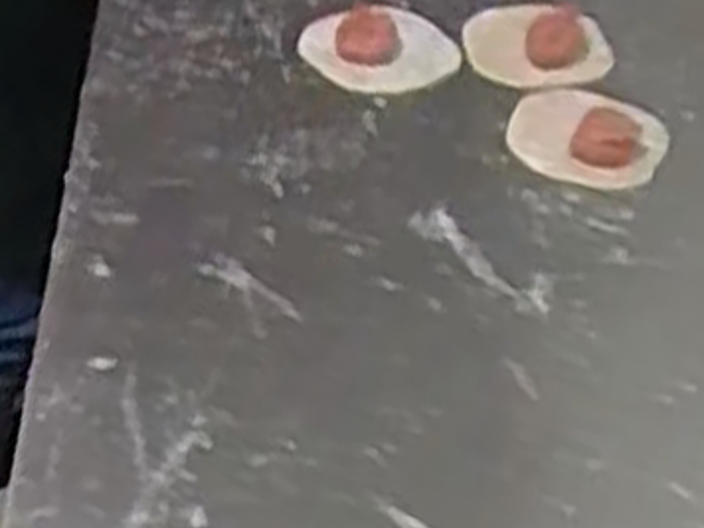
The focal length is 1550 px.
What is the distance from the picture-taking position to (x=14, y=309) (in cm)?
118.5

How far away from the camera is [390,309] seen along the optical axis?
731 millimetres

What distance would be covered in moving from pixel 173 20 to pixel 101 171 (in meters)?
0.186

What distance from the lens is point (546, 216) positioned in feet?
2.550

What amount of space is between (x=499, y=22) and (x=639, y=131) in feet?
0.448

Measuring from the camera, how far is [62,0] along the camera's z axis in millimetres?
1103

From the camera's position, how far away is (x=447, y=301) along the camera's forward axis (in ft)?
2.411

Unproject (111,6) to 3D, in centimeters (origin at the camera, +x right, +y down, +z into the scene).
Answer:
(-14.4, -15.4, 93.3)

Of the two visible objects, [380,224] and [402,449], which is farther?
[380,224]

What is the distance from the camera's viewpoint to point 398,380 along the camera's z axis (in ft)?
2.279

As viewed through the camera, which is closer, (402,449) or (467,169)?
(402,449)

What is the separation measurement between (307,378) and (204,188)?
15.6 centimetres

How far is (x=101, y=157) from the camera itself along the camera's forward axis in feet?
2.672

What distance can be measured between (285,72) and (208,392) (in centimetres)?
27.4

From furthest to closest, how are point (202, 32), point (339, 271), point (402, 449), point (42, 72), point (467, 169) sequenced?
1. point (42, 72)
2. point (202, 32)
3. point (467, 169)
4. point (339, 271)
5. point (402, 449)

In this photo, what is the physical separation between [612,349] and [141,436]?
0.216 meters

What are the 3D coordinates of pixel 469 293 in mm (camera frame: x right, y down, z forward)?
(56, 14, 736)

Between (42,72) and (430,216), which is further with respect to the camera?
(42,72)

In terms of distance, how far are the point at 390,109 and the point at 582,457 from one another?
273mm

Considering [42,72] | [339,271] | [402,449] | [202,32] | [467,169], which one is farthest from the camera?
[42,72]

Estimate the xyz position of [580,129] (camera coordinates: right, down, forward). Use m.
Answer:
(0.120, -0.070, 0.817)

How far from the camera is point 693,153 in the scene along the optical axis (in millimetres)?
867

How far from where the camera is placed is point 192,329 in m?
0.716
